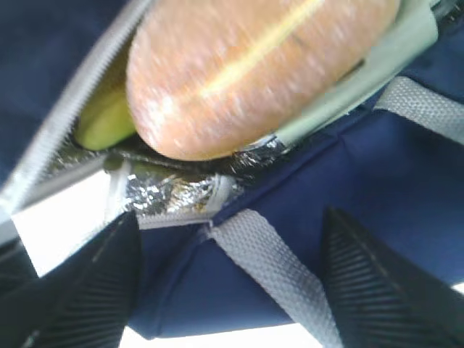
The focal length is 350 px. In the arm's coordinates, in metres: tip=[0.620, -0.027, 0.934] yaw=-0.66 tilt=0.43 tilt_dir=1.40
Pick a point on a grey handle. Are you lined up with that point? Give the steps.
Grey handle: pixel (267, 269)
Going straight down, the gripper lands at: (230, 235)
Gap right in the picture ≈ 0.013 m
Gap up in the picture ≈ -0.007 m
Picture right, in the arm's axes = (cos(yaw), sin(yaw)) = (cos(-0.66), sin(-0.66)) = (0.790, -0.613)
Picture up, in the arm's axes = (-sin(yaw), cos(yaw)) = (0.613, 0.790)
Move = gap right × picture right + gap up × picture up = 0.013 × (0.790, -0.613) + (-0.007) × (0.613, 0.790) = (0.006, -0.013) m
New position = tip + move = (0.620, -0.027) + (0.006, -0.013) = (0.626, -0.040) m
Length of the move = √(0.006² + (-0.013)²) = 0.014 m
Lined up (within 0.02 m)? 0.014 < 0.02, so yes
